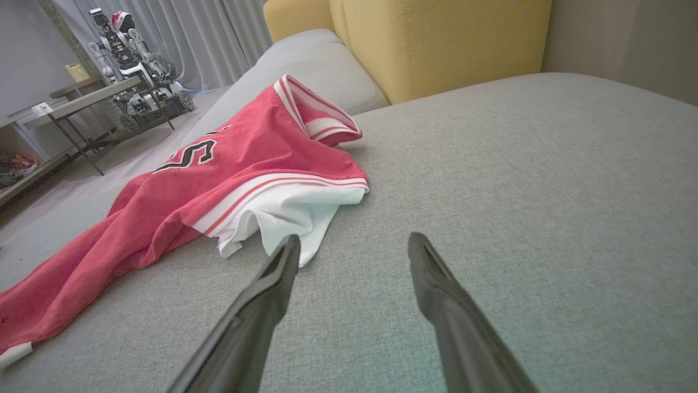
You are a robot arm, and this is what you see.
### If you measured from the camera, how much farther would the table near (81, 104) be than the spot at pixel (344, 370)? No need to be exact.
~1479 mm

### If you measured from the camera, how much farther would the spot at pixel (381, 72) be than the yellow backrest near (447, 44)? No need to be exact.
~173 mm

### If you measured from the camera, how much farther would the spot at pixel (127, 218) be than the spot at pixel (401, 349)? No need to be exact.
~82 mm

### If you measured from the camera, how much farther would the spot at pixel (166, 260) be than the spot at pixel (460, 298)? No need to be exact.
~171 mm

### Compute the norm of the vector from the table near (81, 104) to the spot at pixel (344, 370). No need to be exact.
~2343 mm

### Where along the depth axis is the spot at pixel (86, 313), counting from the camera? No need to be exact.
~220 mm

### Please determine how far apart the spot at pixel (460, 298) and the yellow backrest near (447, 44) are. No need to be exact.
~547 mm

